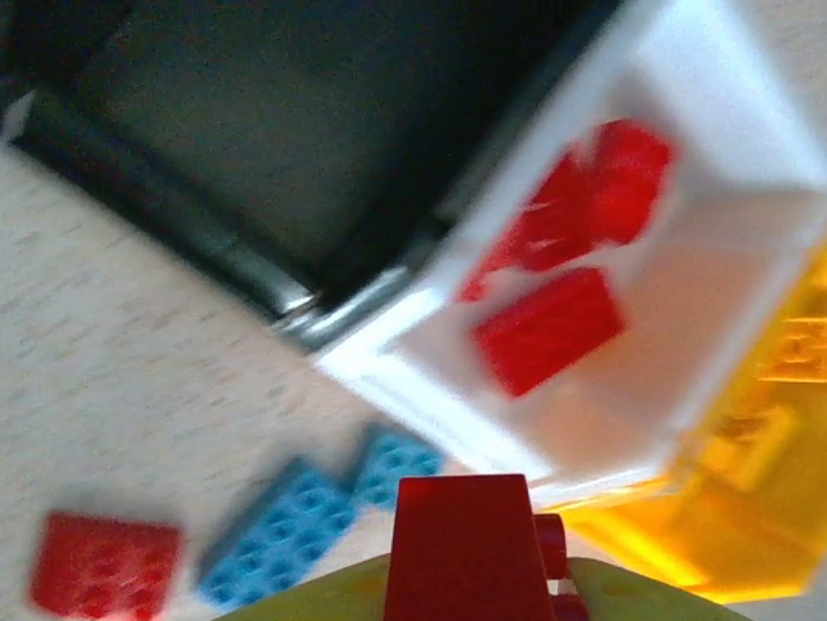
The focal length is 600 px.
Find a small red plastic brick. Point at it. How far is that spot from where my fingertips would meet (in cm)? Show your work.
Where the fingertips would meet: at (487, 589), depth ≈ 9.3 cm
Small red plastic brick: at (103, 569), depth ≈ 21.4 cm
Forward = object depth - fingertip depth = 21.4 - 9.3 = 12.1 cm
Right of the fingertips ≈ -13.7 cm
Down from the fingertips ≈ 3.8 cm
Distance = √(forward² + right² + down²) = √(12.1² + (-13.7)² + 3.8²) = 18.7 cm
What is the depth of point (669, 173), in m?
0.289
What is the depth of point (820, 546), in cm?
28.5
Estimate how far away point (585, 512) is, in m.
0.266
